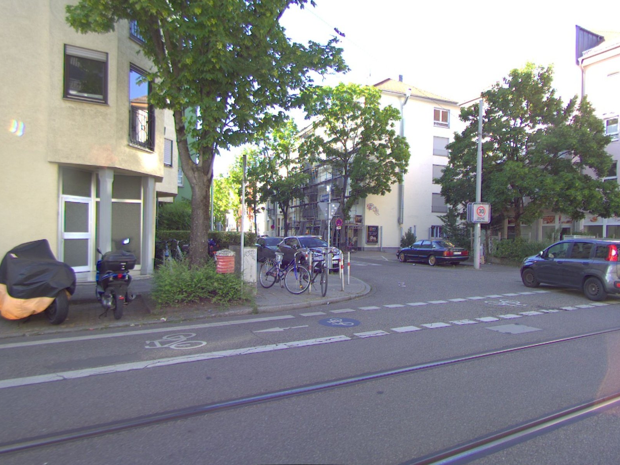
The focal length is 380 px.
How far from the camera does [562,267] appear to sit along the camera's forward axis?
1049cm

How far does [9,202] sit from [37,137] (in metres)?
1.59

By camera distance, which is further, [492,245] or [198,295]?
[492,245]

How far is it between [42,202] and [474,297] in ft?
34.8

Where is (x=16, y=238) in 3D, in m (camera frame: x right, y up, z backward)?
(-6.88, -0.13, -8.82)

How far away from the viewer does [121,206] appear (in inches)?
475

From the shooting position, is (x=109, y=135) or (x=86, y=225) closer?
(x=109, y=135)

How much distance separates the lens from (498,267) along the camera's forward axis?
18416 millimetres

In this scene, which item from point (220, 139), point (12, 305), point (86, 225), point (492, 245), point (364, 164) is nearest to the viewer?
point (12, 305)

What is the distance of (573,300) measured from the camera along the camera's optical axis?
9.10 metres

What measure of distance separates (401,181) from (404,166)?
1.43m

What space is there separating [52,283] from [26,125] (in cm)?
504

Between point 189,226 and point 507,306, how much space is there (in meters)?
7.02

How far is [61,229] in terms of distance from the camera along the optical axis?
10.9m

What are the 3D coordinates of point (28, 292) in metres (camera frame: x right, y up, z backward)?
(-4.41, -0.90, -5.89)

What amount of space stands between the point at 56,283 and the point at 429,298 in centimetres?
753

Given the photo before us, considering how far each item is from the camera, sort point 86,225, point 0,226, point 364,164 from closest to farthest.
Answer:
point 0,226
point 86,225
point 364,164

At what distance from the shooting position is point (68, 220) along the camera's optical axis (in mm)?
11037

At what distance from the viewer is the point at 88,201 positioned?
1170cm

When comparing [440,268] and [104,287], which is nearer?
[104,287]

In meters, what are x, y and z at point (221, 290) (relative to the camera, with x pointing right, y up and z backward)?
(-1.82, -1.14, -7.78)

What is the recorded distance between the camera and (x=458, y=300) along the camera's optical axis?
8707 millimetres

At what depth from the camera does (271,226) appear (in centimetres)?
5492
